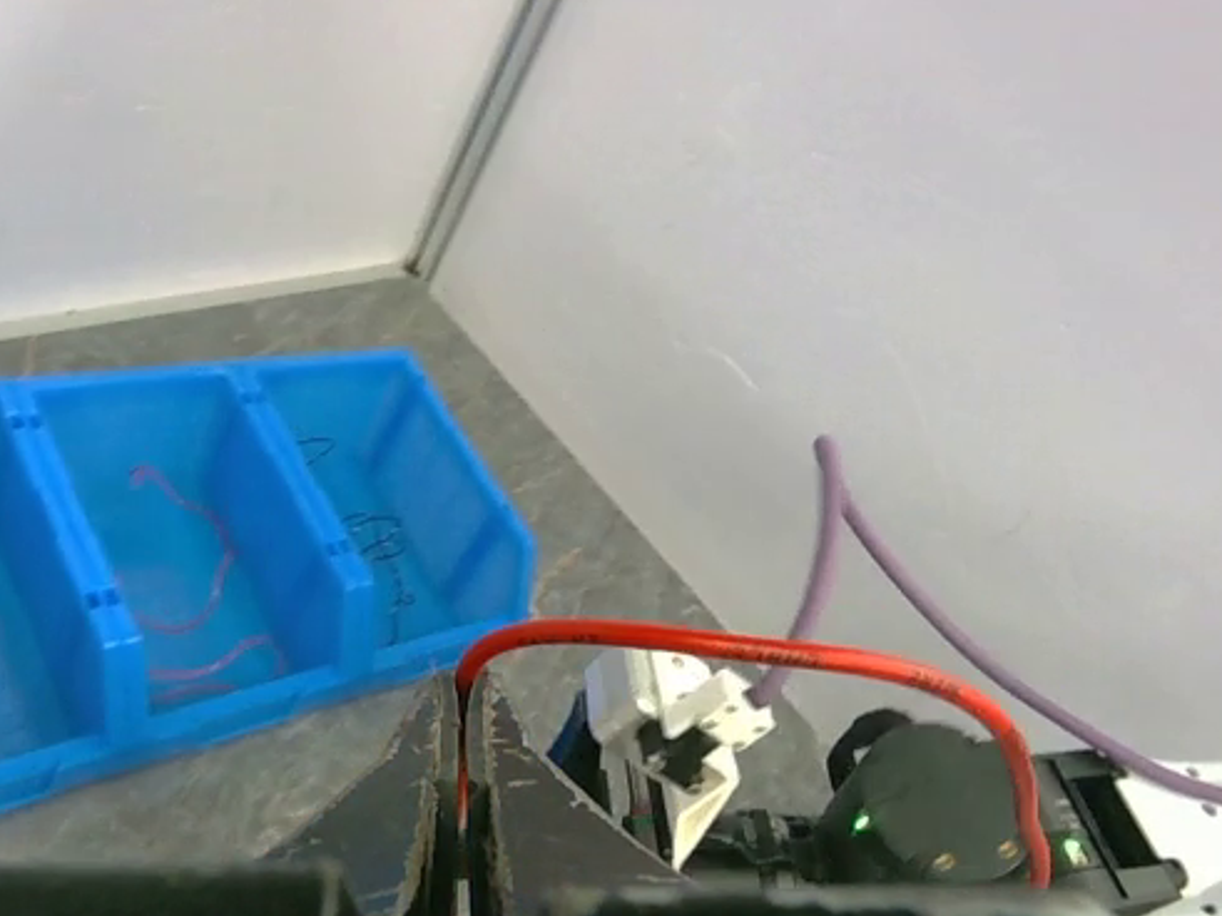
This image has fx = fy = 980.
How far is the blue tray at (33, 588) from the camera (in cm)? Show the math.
Actual size ≈ 24.8 cm
Edges: (88, 376), (186, 749)
Size in the image = √((186 - 88)² + (749 - 376)²) = 386 px
Depth = focal length · actual size / size in the image = 980 · 24.8 / 386 = 63.0 cm
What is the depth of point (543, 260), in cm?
97.6
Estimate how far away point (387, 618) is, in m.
0.748
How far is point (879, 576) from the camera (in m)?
0.834
